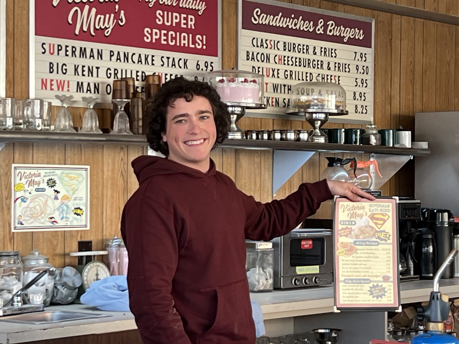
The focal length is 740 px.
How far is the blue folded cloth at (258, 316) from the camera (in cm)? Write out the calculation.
Edges: (253, 301), (259, 337)
True size ~ 16.2 cm
Apparent size = sqrt((259 - 253)**2 + (337 - 301)**2) = 36 px
Depth = focal length * true size / apparent size = 740 * 16.2 / 36 = 333.0 cm
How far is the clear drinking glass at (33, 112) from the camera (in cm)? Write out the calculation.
Edges: (33, 99), (32, 130)
True size ~ 14.0 cm
Apparent size = sqrt((33 - 32)**2 + (130 - 99)**2) = 31 px
Depth = focal length * true size / apparent size = 740 * 14.0 / 31 = 334.2 cm
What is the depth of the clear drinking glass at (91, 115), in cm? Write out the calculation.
Edges: (91, 96), (90, 133)
True size ~ 17.1 cm
Apparent size = sqrt((91 - 90)**2 + (133 - 96)**2) = 37 px
Depth = focal length * true size / apparent size = 740 * 17.1 / 37 = 342.0 cm
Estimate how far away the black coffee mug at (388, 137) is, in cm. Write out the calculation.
Edges: (378, 131), (396, 131)
True size ~ 11.5 cm
Apparent size = 396 - 378 = 18 px
Depth = focal length * true size / apparent size = 740 * 11.5 / 18 = 472.8 cm
